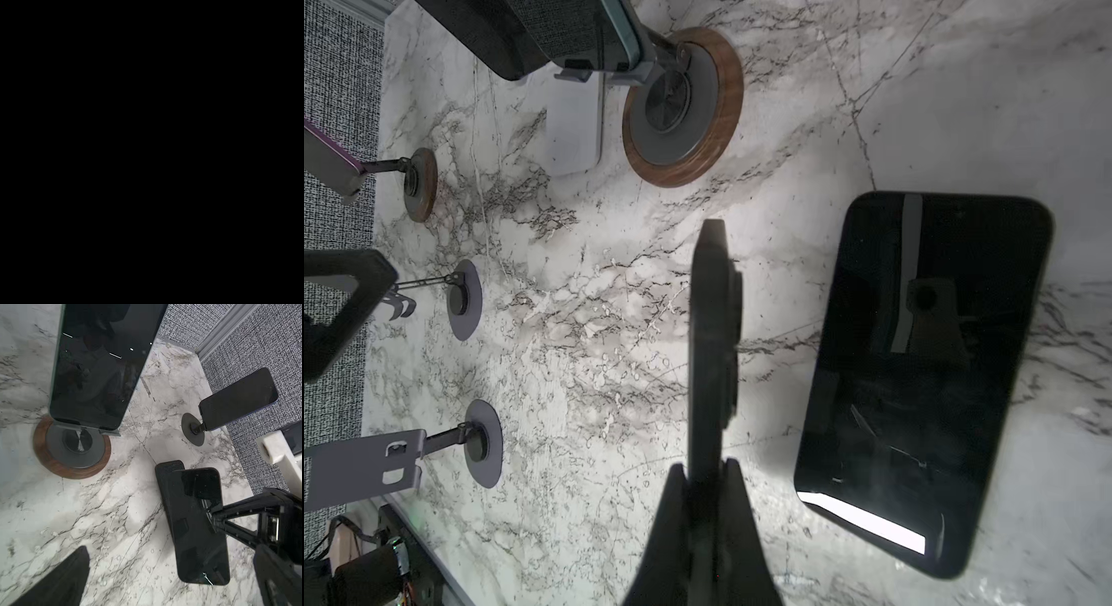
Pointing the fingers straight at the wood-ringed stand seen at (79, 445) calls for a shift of twelve centimetres left and zero centimetres up.
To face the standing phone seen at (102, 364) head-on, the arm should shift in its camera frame up.
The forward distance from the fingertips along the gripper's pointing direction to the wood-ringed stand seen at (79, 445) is fifteen centimetres.
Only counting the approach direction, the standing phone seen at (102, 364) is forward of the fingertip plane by eleven centimetres.
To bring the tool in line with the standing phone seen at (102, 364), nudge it left.
